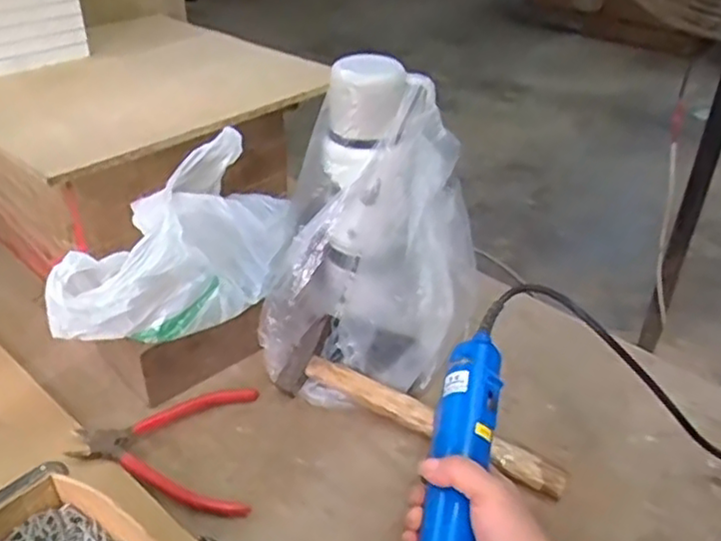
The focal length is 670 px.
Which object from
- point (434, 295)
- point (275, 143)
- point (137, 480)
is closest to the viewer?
point (137, 480)

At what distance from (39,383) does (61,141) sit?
21.5 cm

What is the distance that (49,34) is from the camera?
2.221 ft

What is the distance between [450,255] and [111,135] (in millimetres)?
297

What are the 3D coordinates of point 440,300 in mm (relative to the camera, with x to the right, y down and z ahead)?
(66, 25, 552)

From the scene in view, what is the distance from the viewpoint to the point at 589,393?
59.2 centimetres

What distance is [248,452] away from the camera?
1.765 ft

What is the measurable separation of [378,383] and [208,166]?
23.0cm

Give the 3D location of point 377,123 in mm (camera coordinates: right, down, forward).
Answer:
(14, -114, 525)

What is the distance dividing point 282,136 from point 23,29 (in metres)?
0.27

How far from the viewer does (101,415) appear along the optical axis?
0.58 meters

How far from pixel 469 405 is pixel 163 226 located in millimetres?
262

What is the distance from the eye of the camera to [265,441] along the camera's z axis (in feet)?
1.80

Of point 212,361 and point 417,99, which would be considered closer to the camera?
point 417,99

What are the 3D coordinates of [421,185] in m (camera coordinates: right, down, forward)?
(0.048, -0.067, 0.532)

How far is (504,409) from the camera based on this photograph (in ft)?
1.90

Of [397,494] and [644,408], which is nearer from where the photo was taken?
[397,494]

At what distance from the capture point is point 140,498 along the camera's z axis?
19.20 inches

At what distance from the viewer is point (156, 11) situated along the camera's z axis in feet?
2.73

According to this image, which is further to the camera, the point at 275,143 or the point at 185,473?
the point at 275,143

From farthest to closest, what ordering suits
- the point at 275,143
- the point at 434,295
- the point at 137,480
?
1. the point at 275,143
2. the point at 434,295
3. the point at 137,480

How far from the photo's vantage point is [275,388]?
0.59 metres

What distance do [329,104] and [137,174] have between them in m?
0.18
